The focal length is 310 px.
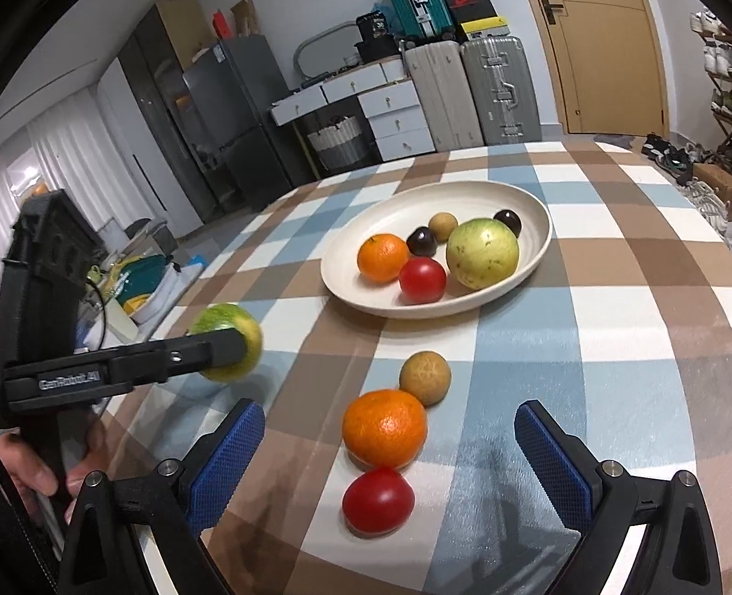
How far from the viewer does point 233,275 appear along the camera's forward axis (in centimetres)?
42.6

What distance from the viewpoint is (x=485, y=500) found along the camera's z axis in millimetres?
114

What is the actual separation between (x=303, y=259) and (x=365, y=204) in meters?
0.131

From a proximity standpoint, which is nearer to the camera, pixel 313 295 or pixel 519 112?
pixel 313 295

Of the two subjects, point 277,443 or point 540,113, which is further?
point 540,113

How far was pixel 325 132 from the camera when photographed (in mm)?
1881

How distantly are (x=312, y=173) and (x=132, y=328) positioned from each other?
2.010m

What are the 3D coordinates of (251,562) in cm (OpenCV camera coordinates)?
(-7.0, 14.9, 11.9)

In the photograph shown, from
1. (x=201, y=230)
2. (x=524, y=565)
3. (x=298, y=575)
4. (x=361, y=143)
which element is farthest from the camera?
(x=201, y=230)

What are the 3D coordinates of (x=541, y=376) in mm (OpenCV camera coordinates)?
(98, 43, 150)

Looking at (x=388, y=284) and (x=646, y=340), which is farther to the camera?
(x=388, y=284)

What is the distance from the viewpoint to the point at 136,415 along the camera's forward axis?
0.859 feet

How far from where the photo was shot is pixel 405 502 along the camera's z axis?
113mm

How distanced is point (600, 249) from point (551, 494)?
219 millimetres

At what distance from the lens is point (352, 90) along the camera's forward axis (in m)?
1.629

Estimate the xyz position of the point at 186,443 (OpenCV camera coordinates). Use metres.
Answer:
(-0.155, 0.119, 0.208)

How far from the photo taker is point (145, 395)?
28.4 cm

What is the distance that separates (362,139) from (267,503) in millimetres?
2208

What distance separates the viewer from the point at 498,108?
4.620ft

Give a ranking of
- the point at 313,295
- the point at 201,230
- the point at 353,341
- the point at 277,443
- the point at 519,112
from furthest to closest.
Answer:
the point at 201,230, the point at 519,112, the point at 313,295, the point at 353,341, the point at 277,443

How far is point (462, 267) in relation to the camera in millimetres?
192

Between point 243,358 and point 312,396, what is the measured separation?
0.058 metres
